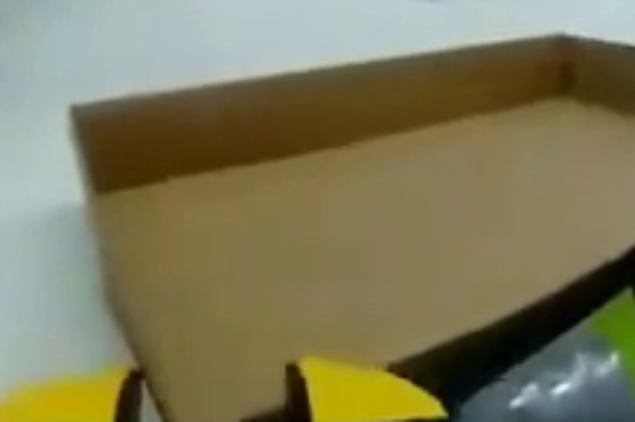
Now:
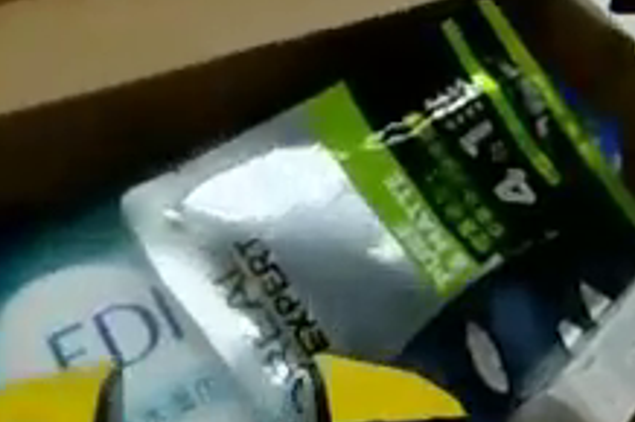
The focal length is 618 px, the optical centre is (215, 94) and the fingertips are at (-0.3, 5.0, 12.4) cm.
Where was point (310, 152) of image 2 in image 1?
[602, 352]
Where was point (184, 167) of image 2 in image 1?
[510, 373]
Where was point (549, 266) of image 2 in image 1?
out of view
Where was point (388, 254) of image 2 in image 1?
out of view
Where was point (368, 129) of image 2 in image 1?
out of view
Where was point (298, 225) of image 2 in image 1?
[592, 418]
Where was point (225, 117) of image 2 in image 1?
[540, 322]
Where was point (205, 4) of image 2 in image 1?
[463, 170]
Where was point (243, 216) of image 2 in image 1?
[553, 414]
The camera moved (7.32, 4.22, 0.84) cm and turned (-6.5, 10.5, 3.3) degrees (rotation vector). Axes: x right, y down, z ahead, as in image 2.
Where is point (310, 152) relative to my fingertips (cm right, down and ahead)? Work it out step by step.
In image 1: (602, 352)
Lens distortion: too large to triangulate
Depth by eye ~ 18.5 cm
Right of the camera = (x - centre x) * depth / focal length = (310 - 215) * 18.5 / 618 = 2.8 cm
Down from the camera = (y - centre y) * depth / focal length = (152 - 94) * 18.5 / 618 = 1.7 cm
Offset = (right, down, depth) - fingertips = (2.8, 1.7, 18.5) - (-0.3, 5.0, 12.4) = (3.1, -3.3, 6.1) cm
Between the fingers? no
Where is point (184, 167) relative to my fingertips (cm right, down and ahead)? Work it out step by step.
In image 1: (510, 373)
Lens distortion: too large to triangulate
Depth by eye ~ 17.9 cm
Right of the camera = (x - centre x) * depth / focal length = (184 - 215) * 17.9 / 618 = -0.9 cm
Down from the camera = (y - centre y) * depth / focal length = (167 - 94) * 17.9 / 618 = 2.1 cm
Offset = (right, down, depth) - fingertips = (-0.9, 2.1, 17.9) - (-0.3, 5.0, 12.4) = (-0.6, -2.9, 5.5) cm
Between the fingers? no
